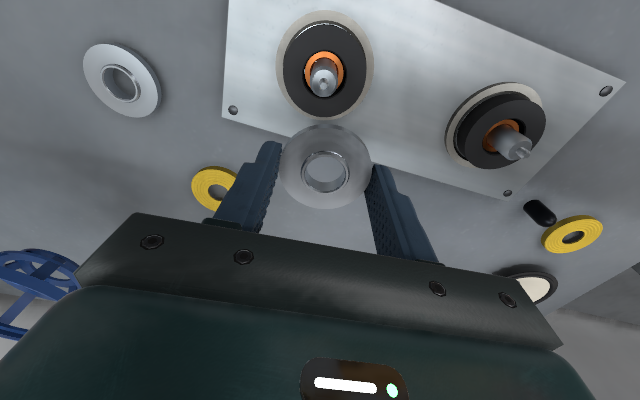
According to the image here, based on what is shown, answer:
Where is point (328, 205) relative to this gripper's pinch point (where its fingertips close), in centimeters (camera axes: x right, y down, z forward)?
(0.2, 2.3, 1.0)

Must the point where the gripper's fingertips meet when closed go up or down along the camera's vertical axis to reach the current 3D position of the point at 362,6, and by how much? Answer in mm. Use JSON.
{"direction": "up", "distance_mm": 110}

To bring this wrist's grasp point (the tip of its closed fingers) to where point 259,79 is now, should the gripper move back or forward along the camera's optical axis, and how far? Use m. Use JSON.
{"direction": "forward", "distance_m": 0.044}

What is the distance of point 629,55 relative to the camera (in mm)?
188

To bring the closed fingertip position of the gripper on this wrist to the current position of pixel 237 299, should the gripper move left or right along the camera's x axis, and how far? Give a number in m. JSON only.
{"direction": "left", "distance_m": 0.020}

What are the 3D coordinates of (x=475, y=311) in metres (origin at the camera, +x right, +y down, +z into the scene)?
(0.039, 0.028, 0.062)

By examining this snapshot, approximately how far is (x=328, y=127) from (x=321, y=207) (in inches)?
2.12

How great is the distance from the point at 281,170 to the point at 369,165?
5.2cm

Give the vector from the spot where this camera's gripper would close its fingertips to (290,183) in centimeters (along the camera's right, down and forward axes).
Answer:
(-2.1, 1.0, 0.0)

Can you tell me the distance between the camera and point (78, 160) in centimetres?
25.6

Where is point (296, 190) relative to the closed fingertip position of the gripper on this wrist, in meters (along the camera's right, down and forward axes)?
(-0.018, 0.014, 0.003)

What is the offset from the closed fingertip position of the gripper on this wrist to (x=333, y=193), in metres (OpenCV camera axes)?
(0.005, 0.016, 0.004)

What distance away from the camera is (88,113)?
8.87 inches

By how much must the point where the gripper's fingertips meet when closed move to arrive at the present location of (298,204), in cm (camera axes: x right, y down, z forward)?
(-2.8, 2.5, 13.3)

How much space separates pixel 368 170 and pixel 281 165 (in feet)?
0.167

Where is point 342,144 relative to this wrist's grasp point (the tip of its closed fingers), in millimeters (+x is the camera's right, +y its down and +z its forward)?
(9, -11, -16)

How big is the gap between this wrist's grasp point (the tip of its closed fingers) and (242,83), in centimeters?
10.8

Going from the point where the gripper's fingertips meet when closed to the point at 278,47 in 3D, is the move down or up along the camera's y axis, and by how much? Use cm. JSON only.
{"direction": "up", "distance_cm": 9.0}

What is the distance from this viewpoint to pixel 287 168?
5.73 inches

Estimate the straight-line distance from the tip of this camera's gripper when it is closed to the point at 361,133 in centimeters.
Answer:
8.6
